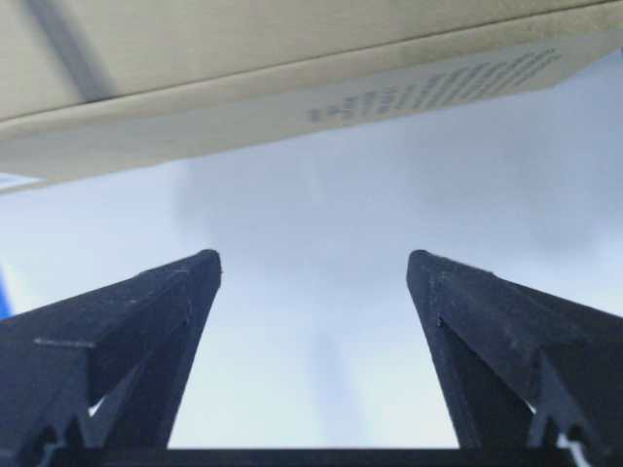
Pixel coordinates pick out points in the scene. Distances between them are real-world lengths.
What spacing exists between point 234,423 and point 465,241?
11.7 centimetres

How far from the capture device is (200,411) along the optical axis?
25.2 centimetres

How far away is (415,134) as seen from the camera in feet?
0.81

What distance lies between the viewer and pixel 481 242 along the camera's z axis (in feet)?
0.81

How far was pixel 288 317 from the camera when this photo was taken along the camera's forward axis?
250mm

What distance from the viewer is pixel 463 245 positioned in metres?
0.25

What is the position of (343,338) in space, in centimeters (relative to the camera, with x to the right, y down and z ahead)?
(1.4, 3.8, 25.0)

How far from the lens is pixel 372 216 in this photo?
0.814 ft

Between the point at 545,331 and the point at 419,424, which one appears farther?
the point at 419,424

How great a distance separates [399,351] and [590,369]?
16.7 centimetres

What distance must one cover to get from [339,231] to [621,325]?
0.509 feet

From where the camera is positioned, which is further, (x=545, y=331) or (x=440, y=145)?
(x=440, y=145)

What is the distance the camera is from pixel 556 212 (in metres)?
0.24

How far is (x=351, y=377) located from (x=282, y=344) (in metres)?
0.03

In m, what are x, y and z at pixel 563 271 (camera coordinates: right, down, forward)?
(0.098, 0.011, 0.244)

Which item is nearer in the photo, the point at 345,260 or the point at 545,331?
the point at 545,331

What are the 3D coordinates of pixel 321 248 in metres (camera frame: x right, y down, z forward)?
(0.006, 0.002, 0.249)

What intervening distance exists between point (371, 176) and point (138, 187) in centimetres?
9.1

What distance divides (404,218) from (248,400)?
9.5 cm

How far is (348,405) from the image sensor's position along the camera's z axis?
0.25 m

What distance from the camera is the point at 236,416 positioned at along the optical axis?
253 millimetres
